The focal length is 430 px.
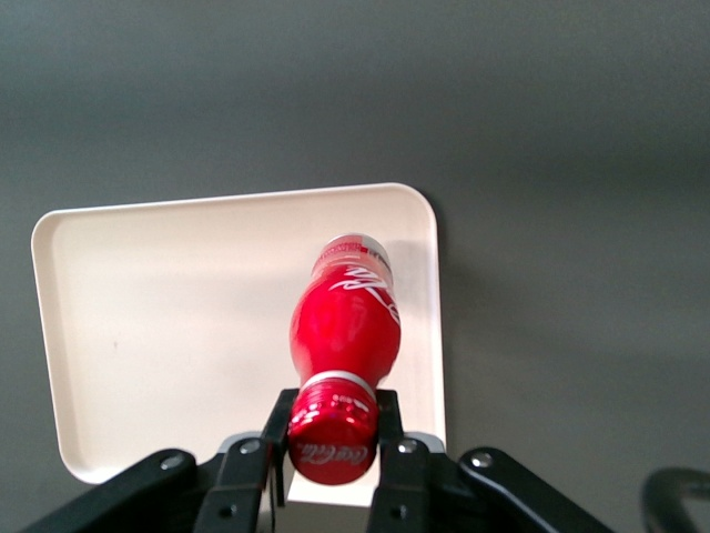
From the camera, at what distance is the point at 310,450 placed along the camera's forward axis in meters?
0.120

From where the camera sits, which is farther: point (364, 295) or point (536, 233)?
point (536, 233)

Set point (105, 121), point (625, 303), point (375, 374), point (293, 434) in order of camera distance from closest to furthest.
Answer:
point (293, 434) → point (375, 374) → point (625, 303) → point (105, 121)

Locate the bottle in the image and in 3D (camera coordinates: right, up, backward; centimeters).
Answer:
(344, 334), at (-0.6, -2.4, -15.2)

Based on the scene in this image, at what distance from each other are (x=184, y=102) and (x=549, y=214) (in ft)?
1.014

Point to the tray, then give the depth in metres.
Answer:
[165,321], 0.382 metres

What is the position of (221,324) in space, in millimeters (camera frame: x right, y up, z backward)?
(-121, -50, -372)

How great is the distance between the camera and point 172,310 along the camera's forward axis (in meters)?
0.380

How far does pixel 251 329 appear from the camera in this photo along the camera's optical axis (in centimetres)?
36.7

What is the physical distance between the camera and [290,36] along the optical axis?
0.338 m

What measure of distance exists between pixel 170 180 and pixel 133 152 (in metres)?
0.043

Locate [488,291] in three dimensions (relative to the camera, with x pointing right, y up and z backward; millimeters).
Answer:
(99, -19, -329)

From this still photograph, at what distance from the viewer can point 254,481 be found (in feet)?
0.317

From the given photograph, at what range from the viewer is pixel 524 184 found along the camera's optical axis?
31.6cm

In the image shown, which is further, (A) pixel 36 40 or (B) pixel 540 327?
(A) pixel 36 40

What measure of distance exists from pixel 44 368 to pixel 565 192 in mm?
493

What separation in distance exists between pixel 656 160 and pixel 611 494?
0.253 meters

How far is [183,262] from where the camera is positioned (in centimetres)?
37.4

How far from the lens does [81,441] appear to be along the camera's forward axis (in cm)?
41.1
